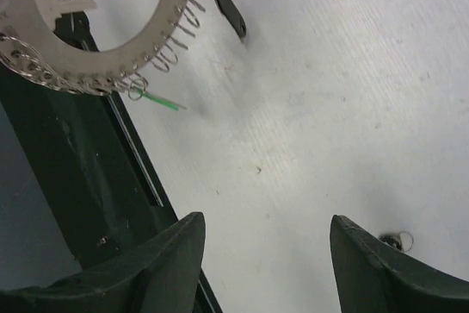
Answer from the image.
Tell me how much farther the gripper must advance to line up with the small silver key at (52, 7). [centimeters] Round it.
13
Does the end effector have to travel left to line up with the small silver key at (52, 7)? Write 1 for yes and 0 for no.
1
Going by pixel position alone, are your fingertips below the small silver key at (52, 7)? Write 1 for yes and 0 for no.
1
